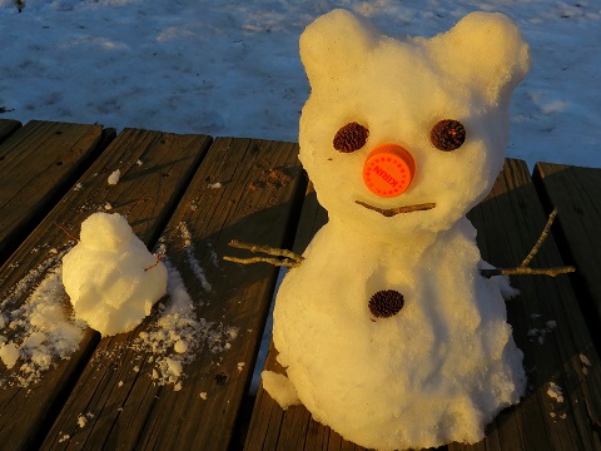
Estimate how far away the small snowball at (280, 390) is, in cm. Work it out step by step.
Edges: (264, 370), (295, 406)
Physical span ≈ 3.6 cm
Apparent span = √((295 - 264)² + (406 - 370)²) = 48 px
Focal length ≈ 580 px
Depth = focal length × physical span / apparent span = 580 × 3.6 / 48 = 43.5 cm
